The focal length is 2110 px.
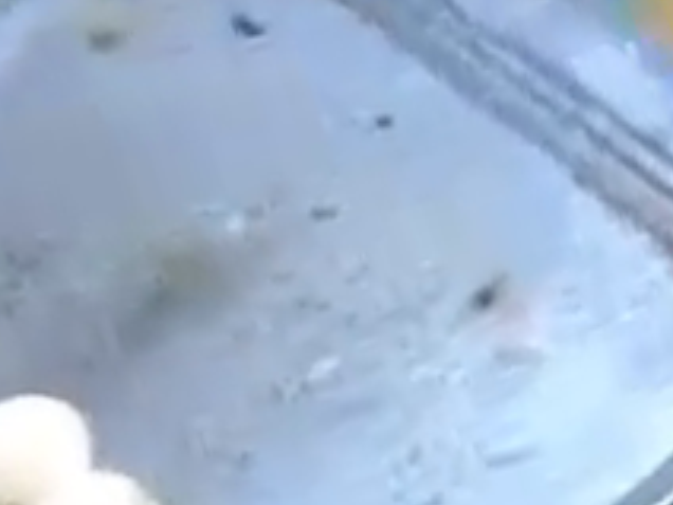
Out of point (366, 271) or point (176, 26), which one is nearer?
point (366, 271)

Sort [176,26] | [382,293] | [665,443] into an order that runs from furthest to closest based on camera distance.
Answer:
[176,26] > [382,293] > [665,443]

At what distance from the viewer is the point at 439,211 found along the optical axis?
665mm

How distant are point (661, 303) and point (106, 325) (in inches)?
6.67

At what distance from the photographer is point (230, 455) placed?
616mm

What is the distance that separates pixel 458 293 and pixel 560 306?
0.106 feet

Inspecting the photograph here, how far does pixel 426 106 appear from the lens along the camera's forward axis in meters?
0.693

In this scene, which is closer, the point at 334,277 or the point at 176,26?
the point at 334,277

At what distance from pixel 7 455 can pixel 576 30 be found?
242 millimetres

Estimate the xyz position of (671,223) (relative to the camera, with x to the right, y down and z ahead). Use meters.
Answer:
(0.102, -0.009, 0.637)

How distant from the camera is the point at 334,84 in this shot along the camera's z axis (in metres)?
0.699

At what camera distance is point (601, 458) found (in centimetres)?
58.9

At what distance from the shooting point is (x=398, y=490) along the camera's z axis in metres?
0.601

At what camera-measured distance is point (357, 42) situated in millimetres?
711

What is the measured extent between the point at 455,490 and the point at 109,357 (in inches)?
4.67

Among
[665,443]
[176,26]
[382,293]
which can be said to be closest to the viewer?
[665,443]

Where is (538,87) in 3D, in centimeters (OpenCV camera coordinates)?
(6.6, -5.4, 69.1)

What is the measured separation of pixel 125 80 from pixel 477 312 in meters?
0.155

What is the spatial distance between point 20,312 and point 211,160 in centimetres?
7.9

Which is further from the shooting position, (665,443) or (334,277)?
(334,277)

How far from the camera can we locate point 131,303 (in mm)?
661

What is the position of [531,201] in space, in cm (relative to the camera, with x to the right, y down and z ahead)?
(6.1, -1.6, 65.6)

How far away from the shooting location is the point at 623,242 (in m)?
0.636
